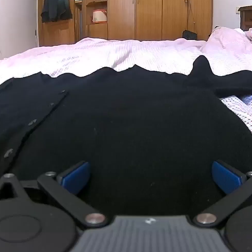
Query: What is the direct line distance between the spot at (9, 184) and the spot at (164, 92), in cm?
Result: 24.2 cm
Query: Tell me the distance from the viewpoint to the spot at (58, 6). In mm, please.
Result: 2729 mm
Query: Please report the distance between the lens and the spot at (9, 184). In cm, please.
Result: 7.8 cm
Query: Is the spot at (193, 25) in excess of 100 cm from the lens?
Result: yes
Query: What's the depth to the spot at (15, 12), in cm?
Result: 243.7 cm
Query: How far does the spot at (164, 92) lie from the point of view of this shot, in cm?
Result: 27.7 cm
